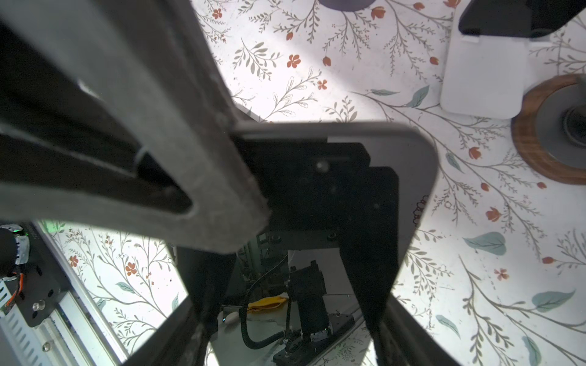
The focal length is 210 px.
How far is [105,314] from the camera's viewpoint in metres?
0.257

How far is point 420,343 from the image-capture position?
0.060 metres

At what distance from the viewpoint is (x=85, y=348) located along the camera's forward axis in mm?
257

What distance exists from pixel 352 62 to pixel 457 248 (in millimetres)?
207

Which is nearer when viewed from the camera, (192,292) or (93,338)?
(192,292)

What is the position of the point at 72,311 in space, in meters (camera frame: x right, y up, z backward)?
(-0.286, -0.163, -0.266)

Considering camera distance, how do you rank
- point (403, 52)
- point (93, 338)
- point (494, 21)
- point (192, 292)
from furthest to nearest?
point (93, 338), point (403, 52), point (494, 21), point (192, 292)

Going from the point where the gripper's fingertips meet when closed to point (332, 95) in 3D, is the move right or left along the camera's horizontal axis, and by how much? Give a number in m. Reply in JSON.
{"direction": "right", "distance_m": 0.048}

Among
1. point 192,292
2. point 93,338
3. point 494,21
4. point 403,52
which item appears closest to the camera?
point 192,292

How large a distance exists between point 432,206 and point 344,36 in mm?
197

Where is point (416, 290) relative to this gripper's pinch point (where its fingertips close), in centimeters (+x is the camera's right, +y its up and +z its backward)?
(12.1, -5.0, -10.1)

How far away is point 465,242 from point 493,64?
0.529ft

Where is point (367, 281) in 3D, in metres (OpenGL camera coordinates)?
(0.025, -0.032, -0.067)

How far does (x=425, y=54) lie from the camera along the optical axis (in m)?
0.215

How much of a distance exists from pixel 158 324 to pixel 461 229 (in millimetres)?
343

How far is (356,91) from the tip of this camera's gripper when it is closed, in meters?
0.205

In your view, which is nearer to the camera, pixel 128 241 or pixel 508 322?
pixel 508 322

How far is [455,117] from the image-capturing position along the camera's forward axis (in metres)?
0.204

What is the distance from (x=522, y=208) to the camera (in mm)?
186

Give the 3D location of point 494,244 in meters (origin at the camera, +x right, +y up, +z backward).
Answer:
(0.186, -0.057, -0.187)

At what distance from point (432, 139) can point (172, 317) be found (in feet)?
0.794

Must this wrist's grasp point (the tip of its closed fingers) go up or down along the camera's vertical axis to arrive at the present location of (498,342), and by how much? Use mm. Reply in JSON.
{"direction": "down", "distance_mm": 86}

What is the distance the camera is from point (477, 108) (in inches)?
7.72

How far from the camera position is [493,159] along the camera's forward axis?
19.4 cm

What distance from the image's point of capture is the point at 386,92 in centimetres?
21.9

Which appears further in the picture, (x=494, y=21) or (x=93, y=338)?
(x=93, y=338)
